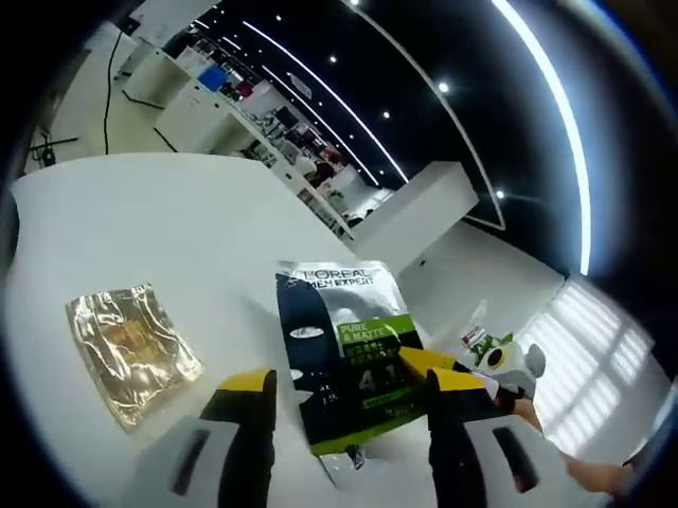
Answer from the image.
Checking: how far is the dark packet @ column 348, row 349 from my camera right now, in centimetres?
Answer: 16.1
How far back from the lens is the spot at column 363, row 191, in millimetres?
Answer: 5310
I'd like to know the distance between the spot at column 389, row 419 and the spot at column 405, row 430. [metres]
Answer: 0.108
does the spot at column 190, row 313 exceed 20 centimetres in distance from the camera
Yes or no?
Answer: no
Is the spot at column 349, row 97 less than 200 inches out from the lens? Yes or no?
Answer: yes
